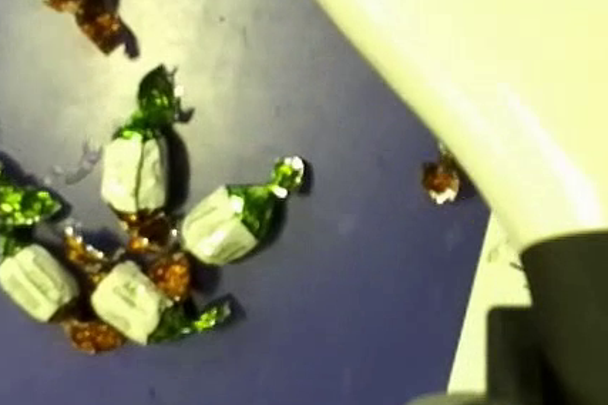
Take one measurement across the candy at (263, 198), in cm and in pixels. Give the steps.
True size ~ 4.4 cm
Edge pixels: (191, 252), (304, 168)
Size in the image = sqrt((304 - 191)**2 + (252 - 168)**2) = 141 px
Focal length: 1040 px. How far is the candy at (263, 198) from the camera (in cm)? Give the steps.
Depth = focal length * true size / size in the image = 1040 * 4.4 / 141 = 32.5 cm
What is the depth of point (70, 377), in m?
0.346
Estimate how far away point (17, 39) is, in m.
0.333
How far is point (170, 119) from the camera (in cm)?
33.2
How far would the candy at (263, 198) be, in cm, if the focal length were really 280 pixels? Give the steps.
Depth = focal length * true size / size in the image = 280 * 4.4 / 141 = 8.7 cm
